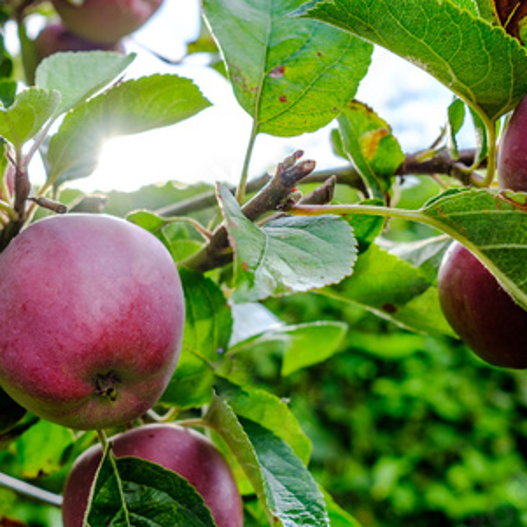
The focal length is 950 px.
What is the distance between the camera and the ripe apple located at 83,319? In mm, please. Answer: ~304 mm
